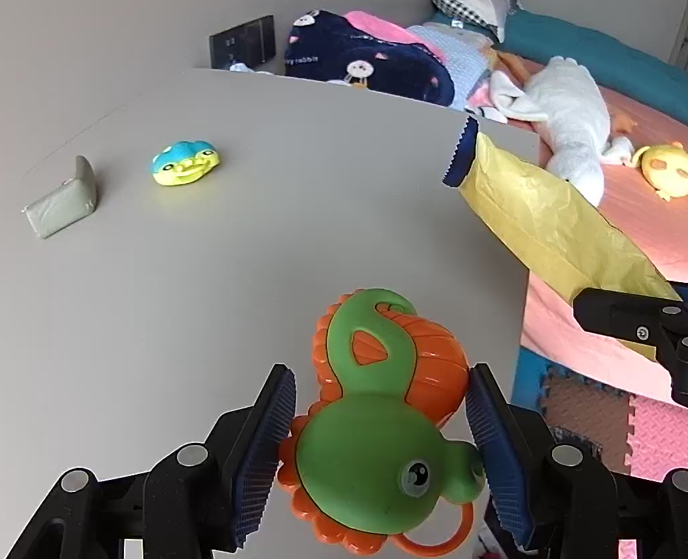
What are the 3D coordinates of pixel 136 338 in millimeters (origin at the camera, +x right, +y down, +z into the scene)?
(-121, 34, 218)

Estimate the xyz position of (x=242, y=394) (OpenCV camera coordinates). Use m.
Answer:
(-0.052, 0.057, 0.199)

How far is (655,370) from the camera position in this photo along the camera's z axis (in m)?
0.85

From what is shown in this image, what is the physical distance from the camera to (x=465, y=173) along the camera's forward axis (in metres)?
0.17

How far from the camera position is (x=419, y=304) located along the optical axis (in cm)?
24.2

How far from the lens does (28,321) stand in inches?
8.70

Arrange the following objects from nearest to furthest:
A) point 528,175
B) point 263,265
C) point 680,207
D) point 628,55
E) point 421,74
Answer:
point 528,175
point 263,265
point 421,74
point 680,207
point 628,55

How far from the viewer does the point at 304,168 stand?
33.7cm

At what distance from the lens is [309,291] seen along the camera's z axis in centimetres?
24.7

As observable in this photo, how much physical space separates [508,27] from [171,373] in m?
1.95

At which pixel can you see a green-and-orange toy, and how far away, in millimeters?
(380, 433), 89 millimeters

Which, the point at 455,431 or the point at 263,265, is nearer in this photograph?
the point at 455,431

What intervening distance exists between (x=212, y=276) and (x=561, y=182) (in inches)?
8.03

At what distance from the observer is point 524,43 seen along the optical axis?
1494 mm

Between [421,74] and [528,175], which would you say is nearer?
[528,175]

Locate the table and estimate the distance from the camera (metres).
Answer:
[146,292], 0.242 metres

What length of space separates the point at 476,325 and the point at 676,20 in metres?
3.18

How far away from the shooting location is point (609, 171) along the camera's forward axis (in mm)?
910

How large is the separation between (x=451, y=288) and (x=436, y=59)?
544 millimetres
